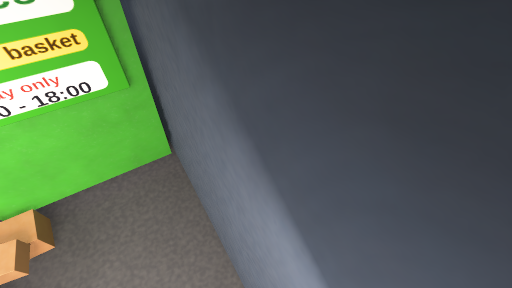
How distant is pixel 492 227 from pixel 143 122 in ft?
9.082

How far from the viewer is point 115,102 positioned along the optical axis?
230.9cm

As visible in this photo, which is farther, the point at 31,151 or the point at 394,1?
the point at 31,151

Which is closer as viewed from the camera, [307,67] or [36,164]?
[307,67]

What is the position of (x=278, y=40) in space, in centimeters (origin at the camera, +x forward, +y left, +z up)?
(48.6, -4.2, 19.1)

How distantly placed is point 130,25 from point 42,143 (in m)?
1.269

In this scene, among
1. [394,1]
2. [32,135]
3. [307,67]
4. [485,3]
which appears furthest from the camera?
[32,135]

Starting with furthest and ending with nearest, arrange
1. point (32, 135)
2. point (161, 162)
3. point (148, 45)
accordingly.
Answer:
1. point (161, 162)
2. point (32, 135)
3. point (148, 45)

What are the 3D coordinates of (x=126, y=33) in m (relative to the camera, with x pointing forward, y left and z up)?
(1.923, 0.946, 0.807)

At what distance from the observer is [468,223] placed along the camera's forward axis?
303 millimetres

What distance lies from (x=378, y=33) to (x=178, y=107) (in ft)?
5.482

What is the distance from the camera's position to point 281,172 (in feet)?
2.345

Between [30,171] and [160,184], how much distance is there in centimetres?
127.7

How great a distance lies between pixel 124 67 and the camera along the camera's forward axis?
83.11 inches

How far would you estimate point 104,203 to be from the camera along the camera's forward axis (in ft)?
10.215

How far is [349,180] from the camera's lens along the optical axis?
466mm

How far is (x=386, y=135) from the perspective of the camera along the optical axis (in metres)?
0.356

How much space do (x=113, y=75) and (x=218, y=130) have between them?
56.07 inches

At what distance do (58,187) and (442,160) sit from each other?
3.316m

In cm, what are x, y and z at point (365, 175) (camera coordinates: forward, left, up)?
(42.4, -17.7, -5.1)

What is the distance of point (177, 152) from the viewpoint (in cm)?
334.5

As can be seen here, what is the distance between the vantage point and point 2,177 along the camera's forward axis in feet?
7.451

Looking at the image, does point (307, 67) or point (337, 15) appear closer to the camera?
point (337, 15)
